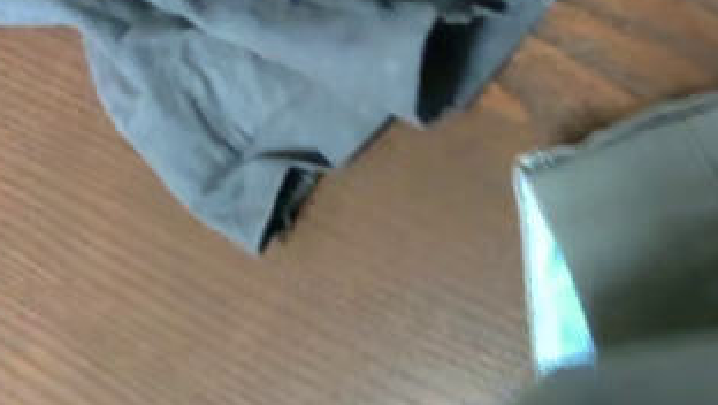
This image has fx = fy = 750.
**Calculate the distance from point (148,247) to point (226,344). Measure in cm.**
roughly 3.8 centimetres

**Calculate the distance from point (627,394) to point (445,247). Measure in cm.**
roughly 5.9 centimetres

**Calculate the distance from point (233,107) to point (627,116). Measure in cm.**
roughly 10.1 centimetres

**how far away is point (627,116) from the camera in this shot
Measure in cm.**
That's 18.2 centimetres.

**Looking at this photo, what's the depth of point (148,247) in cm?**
Its depth is about 23.0 centimetres.

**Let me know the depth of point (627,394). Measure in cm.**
16.9 centimetres.

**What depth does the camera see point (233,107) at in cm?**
It's roughly 20.2 centimetres from the lens.

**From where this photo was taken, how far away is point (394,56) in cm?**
17.1 centimetres.

